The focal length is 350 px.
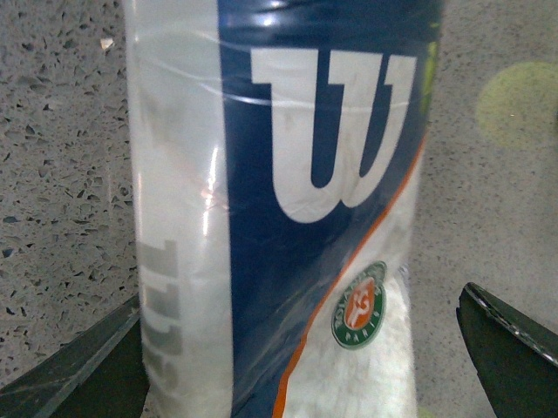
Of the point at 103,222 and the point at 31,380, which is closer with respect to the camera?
the point at 31,380

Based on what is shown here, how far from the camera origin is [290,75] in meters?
0.068

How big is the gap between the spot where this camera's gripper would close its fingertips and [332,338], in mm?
17

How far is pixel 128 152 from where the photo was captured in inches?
4.25

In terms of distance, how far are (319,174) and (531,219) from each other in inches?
9.88

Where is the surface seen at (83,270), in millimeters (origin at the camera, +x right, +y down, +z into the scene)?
(-61, 18, 107)

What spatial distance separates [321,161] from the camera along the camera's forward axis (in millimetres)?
77

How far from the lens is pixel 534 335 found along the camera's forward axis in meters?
0.075

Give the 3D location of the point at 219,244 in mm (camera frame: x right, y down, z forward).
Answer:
(-12, 6, 69)

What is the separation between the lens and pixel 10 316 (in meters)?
0.100

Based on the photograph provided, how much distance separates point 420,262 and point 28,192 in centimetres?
18.2

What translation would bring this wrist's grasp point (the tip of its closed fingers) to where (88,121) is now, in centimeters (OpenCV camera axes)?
(-6.4, -4.9, 0.1)

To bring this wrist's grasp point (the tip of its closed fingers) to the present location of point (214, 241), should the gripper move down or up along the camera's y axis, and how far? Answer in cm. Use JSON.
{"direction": "up", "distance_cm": 1.7}

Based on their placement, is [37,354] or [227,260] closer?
[227,260]

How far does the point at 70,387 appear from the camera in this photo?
6.2 centimetres

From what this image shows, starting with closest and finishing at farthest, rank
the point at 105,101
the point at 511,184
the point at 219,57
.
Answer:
the point at 219,57, the point at 105,101, the point at 511,184

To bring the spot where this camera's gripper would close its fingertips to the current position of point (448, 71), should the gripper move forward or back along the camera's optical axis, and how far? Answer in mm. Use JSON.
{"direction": "forward", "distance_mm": 82}

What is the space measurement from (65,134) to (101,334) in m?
0.059

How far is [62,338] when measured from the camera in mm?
108

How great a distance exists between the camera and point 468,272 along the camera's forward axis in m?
0.222

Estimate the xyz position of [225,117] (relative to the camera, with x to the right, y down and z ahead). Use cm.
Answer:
(-1.0, -1.8, 6.5)

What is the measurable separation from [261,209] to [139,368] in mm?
50

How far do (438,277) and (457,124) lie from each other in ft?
0.292

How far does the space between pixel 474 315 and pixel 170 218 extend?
0.082m

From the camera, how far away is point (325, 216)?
0.083m

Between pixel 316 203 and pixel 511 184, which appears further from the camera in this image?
pixel 511 184

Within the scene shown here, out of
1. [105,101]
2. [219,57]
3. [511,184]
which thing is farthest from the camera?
[511,184]
